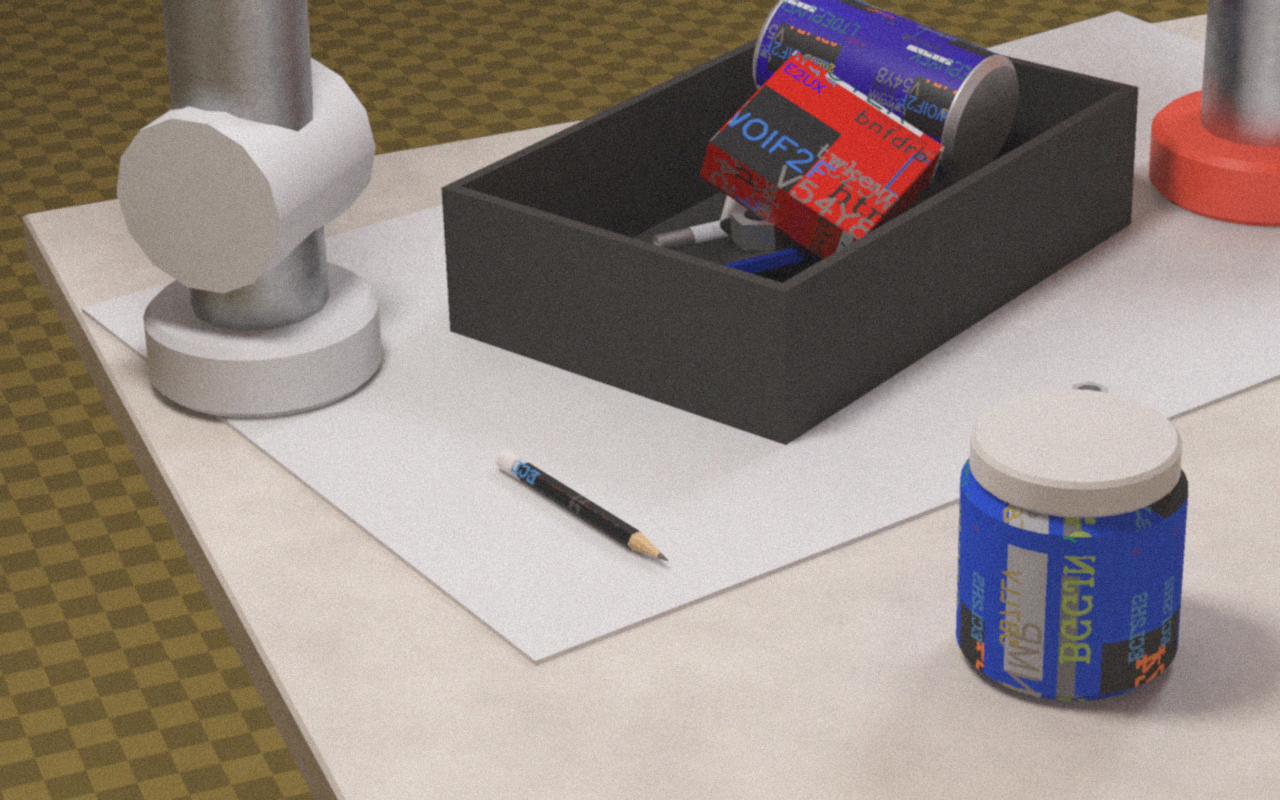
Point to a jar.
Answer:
[1071, 544]

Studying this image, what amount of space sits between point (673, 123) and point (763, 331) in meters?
0.248

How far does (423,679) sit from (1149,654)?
278 mm

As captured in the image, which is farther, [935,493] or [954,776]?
[935,493]

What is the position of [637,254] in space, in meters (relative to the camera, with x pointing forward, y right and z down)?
(1.313, -0.001, -0.065)

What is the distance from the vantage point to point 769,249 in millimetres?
1378

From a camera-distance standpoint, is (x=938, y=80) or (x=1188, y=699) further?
(x=938, y=80)

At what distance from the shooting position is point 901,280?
4.393ft

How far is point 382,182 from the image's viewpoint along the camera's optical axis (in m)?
1.586

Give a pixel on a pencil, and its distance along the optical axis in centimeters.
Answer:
(576, 503), 124.1 centimeters

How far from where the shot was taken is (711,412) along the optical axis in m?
1.320

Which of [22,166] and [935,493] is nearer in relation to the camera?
[935,493]

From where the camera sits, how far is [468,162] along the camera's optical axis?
1609mm

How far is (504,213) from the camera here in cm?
135.7

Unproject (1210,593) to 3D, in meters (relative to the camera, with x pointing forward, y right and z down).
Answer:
(1.181, 0.230, 0.078)

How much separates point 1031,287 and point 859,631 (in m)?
0.331

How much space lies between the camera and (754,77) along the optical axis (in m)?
1.485

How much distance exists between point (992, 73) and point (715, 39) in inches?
100.49

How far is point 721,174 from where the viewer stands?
1.372 m
